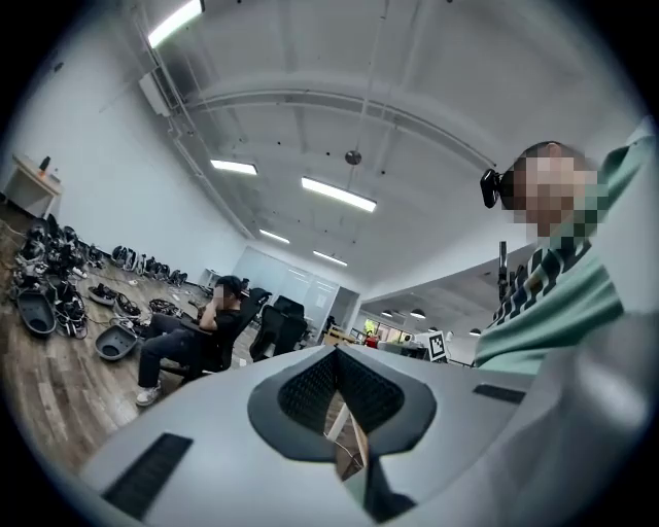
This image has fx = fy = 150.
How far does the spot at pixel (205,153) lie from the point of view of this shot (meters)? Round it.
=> about 2.5 meters
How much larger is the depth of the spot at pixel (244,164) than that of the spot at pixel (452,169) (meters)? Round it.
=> about 0.5 meters
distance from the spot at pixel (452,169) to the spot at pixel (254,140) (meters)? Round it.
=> about 3.7 meters
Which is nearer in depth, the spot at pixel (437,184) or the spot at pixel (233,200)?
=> the spot at pixel (437,184)
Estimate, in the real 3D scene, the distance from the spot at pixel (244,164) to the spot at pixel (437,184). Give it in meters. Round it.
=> about 3.3 meters
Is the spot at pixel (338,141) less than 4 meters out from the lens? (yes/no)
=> yes
